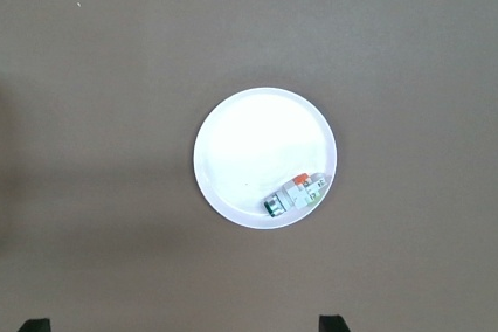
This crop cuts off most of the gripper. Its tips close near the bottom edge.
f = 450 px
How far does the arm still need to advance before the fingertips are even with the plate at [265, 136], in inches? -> 17.2 in.
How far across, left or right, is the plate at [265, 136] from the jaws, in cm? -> 8.1 cm to the right, approximately.
